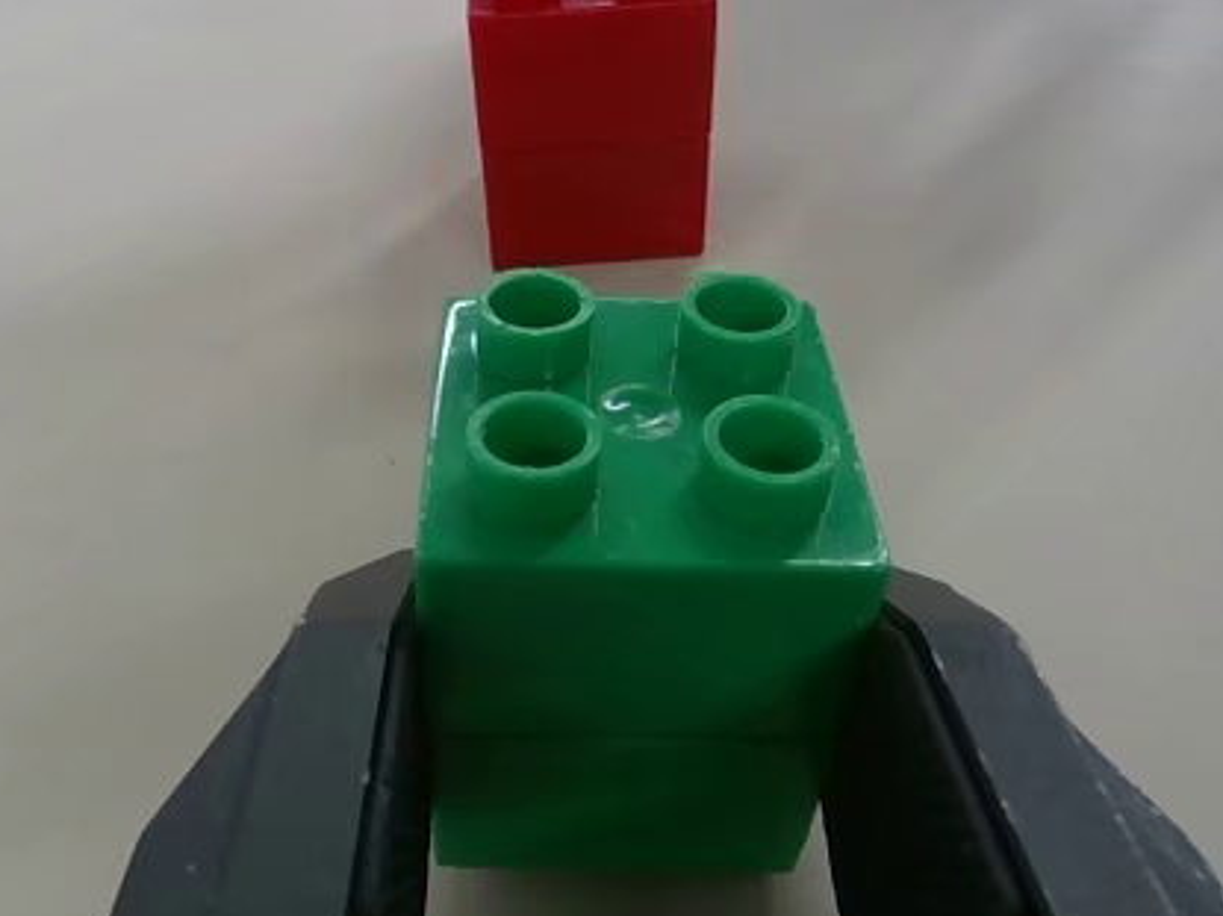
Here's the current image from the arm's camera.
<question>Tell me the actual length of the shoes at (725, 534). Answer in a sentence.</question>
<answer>This photo doesn't show any shoes.</answer>
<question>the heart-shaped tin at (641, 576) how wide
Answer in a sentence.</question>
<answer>I can't spot any heart-shaped tin.</answer>
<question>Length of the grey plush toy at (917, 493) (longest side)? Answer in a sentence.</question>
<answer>I can't spot any grey plush toy.</answer>
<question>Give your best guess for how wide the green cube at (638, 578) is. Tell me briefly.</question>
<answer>0.032 meters or so.</answer>
